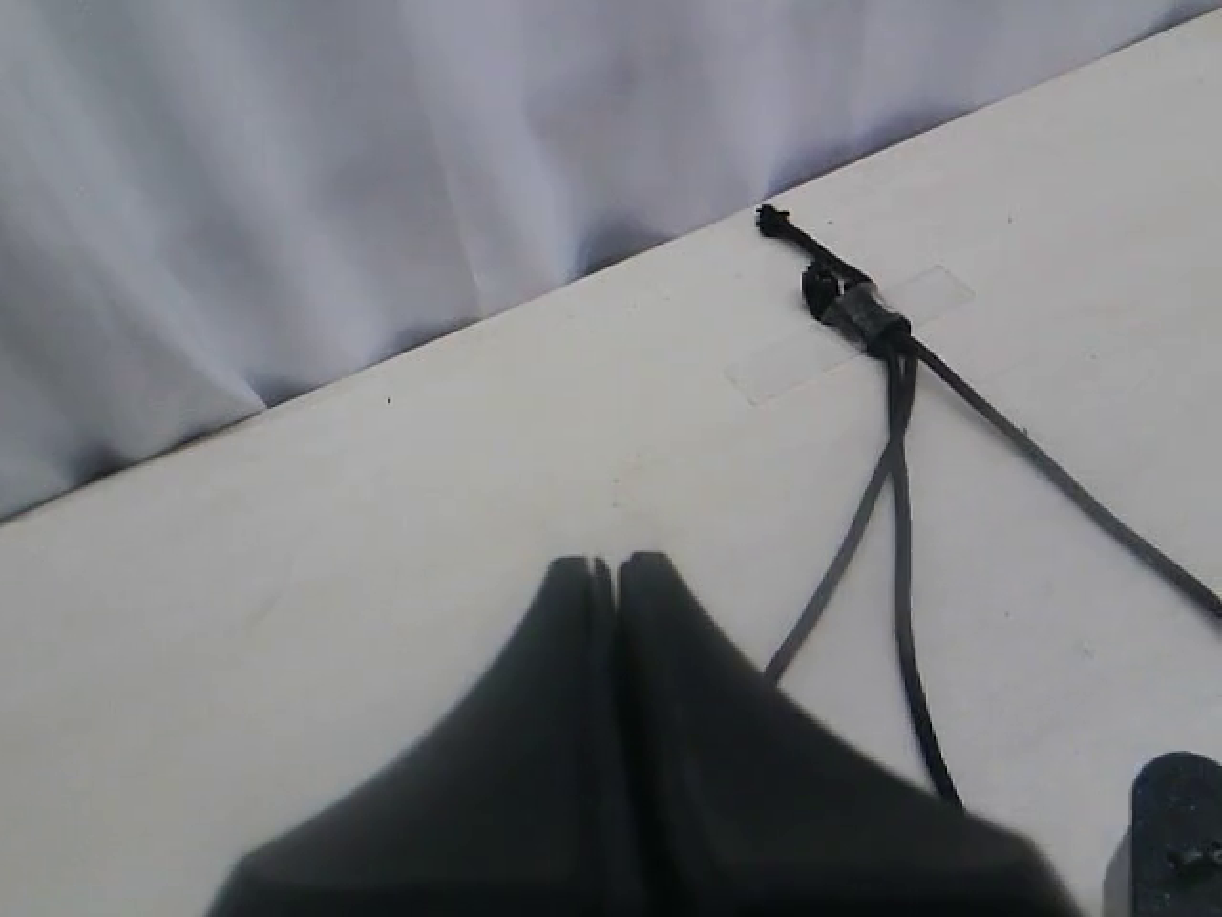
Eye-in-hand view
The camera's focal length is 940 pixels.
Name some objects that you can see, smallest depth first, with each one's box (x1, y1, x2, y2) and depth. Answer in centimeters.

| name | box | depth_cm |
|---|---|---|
| white curtain | [0, 0, 1218, 516] | 43.5 |
| black cable | [764, 373, 915, 682] | 47.3 |
| black cable | [882, 348, 962, 808] | 48.7 |
| clear tape strip | [726, 266, 974, 405] | 50.1 |
| black cable | [756, 204, 869, 292] | 56.2 |

